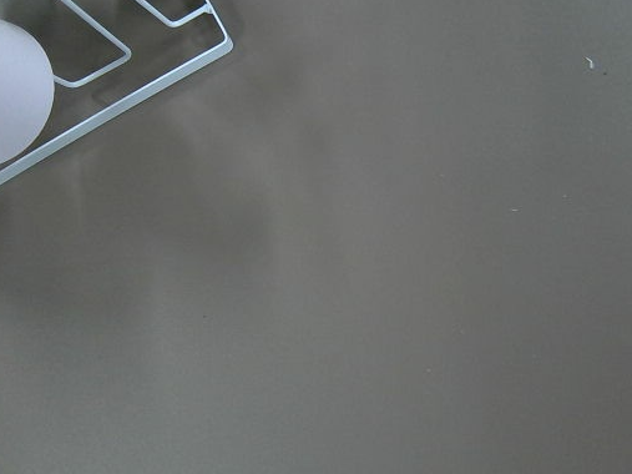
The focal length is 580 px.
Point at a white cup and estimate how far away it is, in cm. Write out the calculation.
Position in the image: (9, 85)
Opposite edges: (9, 23), (9, 159)
Size in pixels = 159 - 23 = 136 px
True size ≈ 6.4 cm
Depth = focal length * true size / size in pixels = 580 * 6.4 / 136 = 27.3 cm
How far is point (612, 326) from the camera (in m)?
0.348
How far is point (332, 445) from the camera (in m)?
0.345
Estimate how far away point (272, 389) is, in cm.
34.9
